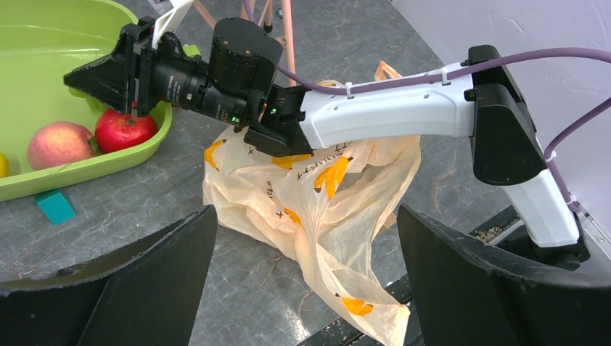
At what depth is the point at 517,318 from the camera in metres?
0.063

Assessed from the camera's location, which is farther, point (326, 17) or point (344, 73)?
point (326, 17)

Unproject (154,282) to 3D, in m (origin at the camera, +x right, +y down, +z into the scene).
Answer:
(-0.043, 0.031, 0.090)

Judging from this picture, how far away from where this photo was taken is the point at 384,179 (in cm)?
49.1

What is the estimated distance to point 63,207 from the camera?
391mm

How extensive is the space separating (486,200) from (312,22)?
1.845ft

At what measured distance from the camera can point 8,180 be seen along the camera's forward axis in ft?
1.075

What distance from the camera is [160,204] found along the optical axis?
1.438ft

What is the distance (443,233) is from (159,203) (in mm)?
418

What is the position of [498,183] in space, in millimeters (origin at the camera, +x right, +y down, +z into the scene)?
(207, 11, 332)

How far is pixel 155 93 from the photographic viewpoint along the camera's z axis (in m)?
0.334

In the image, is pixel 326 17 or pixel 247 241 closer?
pixel 247 241

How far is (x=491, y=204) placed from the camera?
2.069 feet

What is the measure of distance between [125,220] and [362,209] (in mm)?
325

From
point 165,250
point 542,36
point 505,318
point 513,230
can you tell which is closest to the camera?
point 505,318

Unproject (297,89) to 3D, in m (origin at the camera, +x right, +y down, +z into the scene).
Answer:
(-0.009, -0.098, 0.369)

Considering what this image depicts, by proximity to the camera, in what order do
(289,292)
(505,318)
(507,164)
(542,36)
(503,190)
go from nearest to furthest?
(505,318) → (507,164) → (503,190) → (289,292) → (542,36)

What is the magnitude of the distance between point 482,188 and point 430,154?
13.1 cm

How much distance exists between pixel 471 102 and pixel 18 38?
0.609 meters

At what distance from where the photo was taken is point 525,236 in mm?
523

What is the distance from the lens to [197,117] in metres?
0.527

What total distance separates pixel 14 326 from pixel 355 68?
0.733 metres

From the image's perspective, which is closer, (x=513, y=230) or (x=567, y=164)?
(x=513, y=230)
